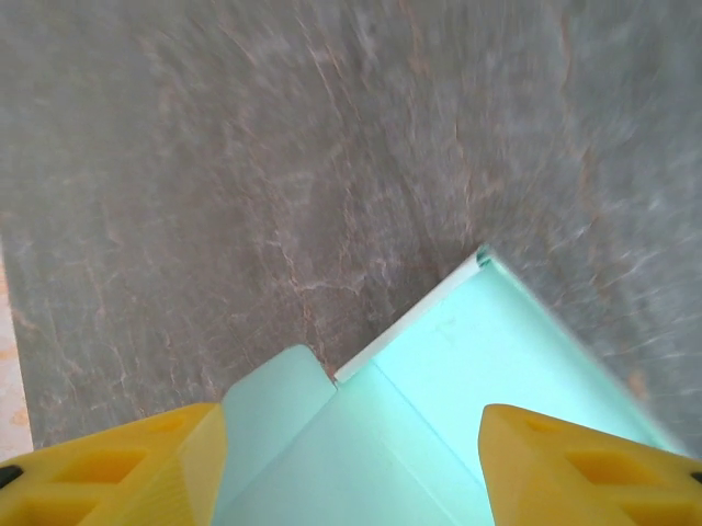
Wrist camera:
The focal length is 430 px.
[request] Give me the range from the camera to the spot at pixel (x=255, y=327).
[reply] About 0.300 metres.
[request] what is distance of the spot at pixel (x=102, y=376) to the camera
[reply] Close to 0.376 metres.
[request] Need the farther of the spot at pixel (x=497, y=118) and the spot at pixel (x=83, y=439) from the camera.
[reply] It's the spot at pixel (x=497, y=118).
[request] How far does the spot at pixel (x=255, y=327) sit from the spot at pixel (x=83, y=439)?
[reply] I get 0.229 metres.
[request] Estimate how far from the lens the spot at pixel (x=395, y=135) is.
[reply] Roughly 0.239 metres.
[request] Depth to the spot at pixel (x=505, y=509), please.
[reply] 0.080 metres, roughly.
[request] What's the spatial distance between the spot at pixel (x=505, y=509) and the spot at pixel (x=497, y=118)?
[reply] Just about 0.188 metres.
